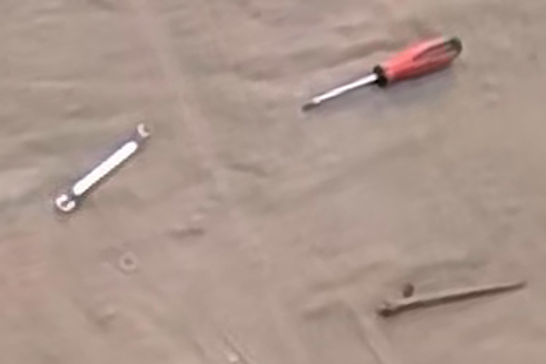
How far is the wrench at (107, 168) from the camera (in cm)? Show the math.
Opposite edges: (57, 211), (147, 131)
True size across the line of sight ≈ 13.2 cm
Size in pixels = √((147 − 57)² + (211 − 131)²) = 120 px
Focal length ≈ 1250 px
Distance = focal length × true size ÷ size in pixels = 1250 × 13.2 ÷ 120 = 137.5 cm
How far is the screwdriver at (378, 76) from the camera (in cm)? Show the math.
Opposite edges: (304, 103), (462, 50)
True size across the line of sight ≈ 19.1 cm
Size in pixels = √((462 − 304)² + (103 − 50)²) = 167 px
Distance = focal length × true size ÷ size in pixels = 1250 × 19.1 ÷ 167 = 143.0 cm
